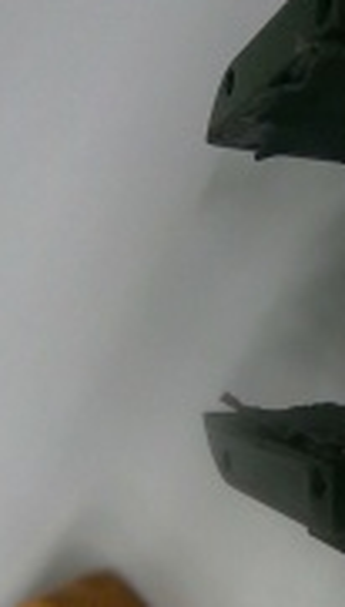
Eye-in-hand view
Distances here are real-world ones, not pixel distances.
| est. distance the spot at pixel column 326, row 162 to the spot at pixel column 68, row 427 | 0.070 meters |
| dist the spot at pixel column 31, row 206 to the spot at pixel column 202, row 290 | 0.044 meters |
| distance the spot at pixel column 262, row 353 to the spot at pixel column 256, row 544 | 0.033 meters |
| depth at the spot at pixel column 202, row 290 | 0.131 meters |
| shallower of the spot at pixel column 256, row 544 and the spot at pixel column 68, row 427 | The spot at pixel column 256, row 544 |
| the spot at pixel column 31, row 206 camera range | 0.152 meters |
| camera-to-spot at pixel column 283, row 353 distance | 0.122 meters |
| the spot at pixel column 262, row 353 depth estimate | 0.124 meters |
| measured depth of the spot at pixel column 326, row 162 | 0.122 meters |
